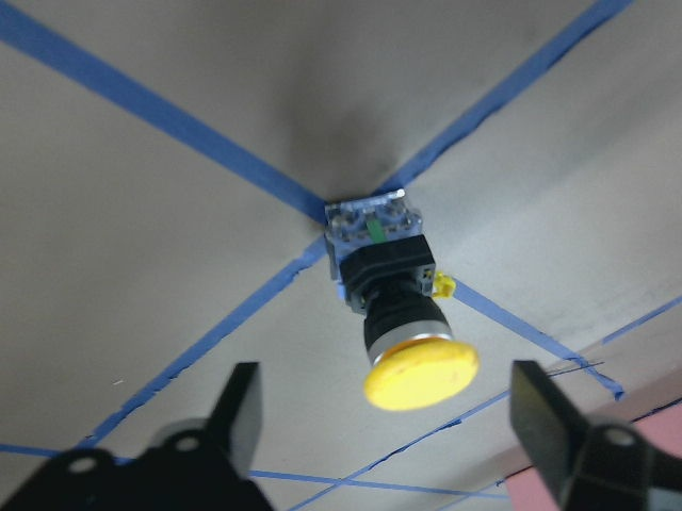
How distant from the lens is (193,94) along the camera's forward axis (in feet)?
0.423

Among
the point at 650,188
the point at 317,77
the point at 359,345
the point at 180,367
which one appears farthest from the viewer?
the point at 359,345

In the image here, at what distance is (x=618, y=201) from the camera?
21.3cm

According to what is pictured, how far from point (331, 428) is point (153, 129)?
29.5 cm

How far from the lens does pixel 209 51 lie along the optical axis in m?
0.120

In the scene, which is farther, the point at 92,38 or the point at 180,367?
the point at 180,367

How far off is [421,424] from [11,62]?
0.382 m

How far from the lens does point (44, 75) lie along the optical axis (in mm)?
116

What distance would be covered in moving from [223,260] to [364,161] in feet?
0.219

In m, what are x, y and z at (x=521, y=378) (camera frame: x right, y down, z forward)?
(0.047, 0.034, 0.136)

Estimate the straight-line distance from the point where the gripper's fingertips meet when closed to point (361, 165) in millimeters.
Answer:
68

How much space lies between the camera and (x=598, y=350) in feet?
1.203

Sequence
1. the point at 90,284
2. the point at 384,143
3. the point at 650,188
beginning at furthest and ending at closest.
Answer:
the point at 650,188 → the point at 90,284 → the point at 384,143

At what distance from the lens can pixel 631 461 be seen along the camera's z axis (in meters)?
0.095

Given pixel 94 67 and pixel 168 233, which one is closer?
pixel 94 67

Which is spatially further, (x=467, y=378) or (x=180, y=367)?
(x=180, y=367)

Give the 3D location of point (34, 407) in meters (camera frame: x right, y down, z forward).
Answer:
(-0.158, 0.077, 0.248)

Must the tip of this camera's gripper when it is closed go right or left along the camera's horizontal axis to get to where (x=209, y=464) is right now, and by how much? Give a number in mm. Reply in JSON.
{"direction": "left", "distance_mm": 38}

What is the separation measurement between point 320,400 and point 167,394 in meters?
0.100

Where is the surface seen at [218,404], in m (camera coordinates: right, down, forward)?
(-0.031, 0.036, 0.120)

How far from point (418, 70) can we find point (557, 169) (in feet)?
0.258

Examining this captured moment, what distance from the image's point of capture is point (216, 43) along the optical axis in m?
0.119

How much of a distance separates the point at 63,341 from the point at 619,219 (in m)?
0.247

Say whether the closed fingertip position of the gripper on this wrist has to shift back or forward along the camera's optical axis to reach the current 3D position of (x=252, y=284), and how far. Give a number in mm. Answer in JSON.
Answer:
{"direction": "forward", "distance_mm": 44}

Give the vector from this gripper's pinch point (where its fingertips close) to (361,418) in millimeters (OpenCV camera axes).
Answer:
(-2, 85, 213)

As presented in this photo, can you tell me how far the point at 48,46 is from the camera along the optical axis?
0.364 ft

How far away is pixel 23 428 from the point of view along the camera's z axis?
0.264 meters
